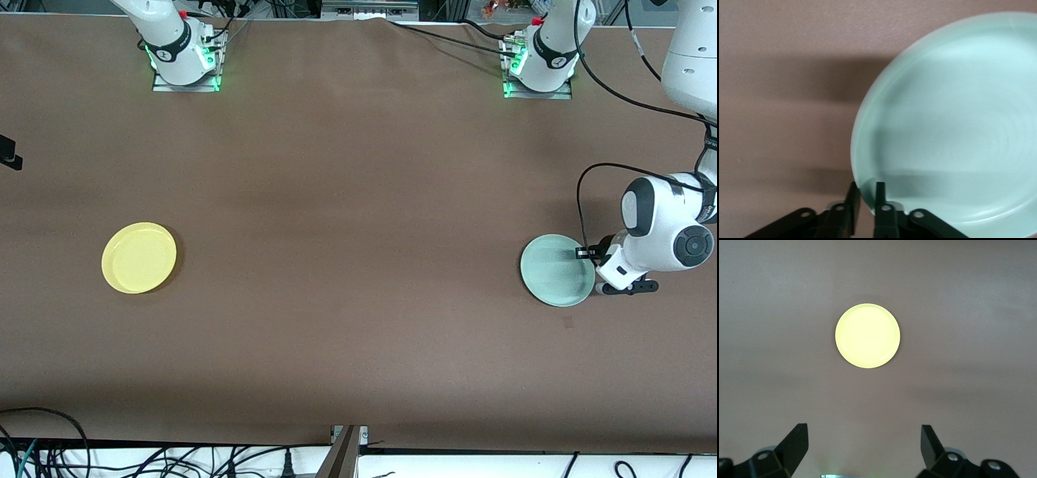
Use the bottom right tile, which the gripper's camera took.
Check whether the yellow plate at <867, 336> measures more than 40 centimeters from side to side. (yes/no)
No.

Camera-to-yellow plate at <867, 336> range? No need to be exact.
56 centimeters.

